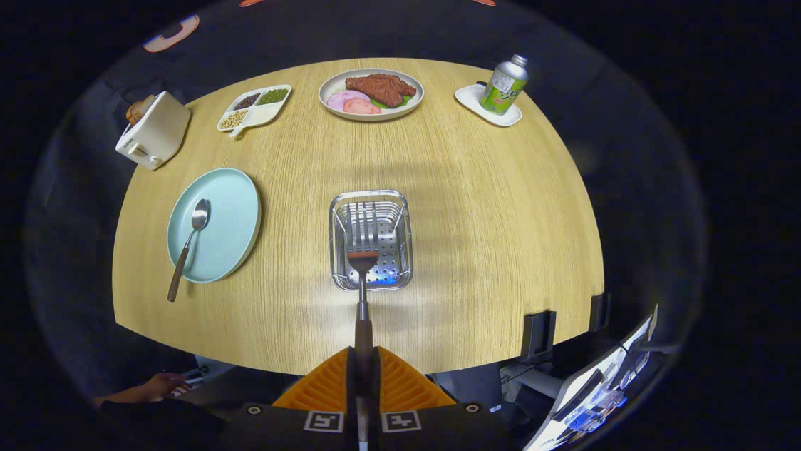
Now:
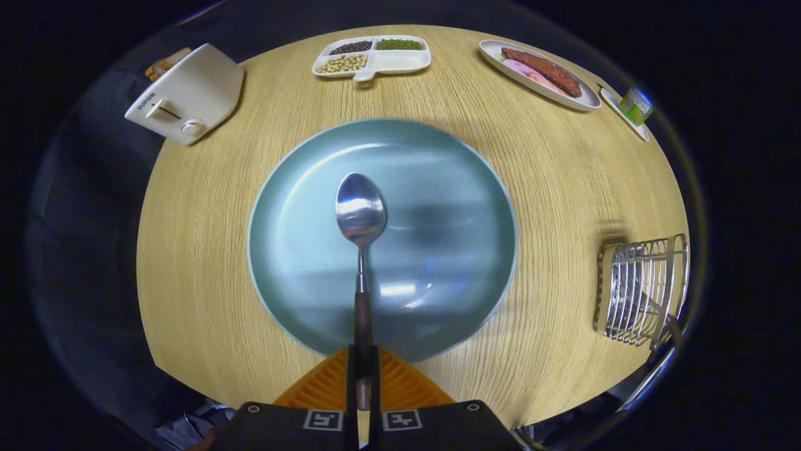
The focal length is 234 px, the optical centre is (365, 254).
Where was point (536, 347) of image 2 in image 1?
[298, 288]
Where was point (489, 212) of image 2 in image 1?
[259, 206]
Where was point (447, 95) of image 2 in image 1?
[278, 140]
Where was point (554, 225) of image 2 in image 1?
[310, 210]
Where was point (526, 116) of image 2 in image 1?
[321, 142]
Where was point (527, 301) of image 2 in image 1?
[287, 255]
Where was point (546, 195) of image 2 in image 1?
[309, 192]
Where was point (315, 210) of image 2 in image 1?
[198, 211]
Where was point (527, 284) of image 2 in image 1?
[286, 245]
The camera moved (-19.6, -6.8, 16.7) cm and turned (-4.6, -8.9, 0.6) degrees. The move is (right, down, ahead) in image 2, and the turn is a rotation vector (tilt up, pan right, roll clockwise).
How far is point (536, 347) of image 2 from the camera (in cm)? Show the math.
Same point in image 1: (298, 288)
Lens distortion: too large to triangulate
Estimated depth ≈ 15.2 cm
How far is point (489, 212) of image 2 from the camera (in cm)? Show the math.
Same point in image 1: (259, 206)
Lens distortion: too large to triangulate
Estimated depth ≈ 15.2 cm
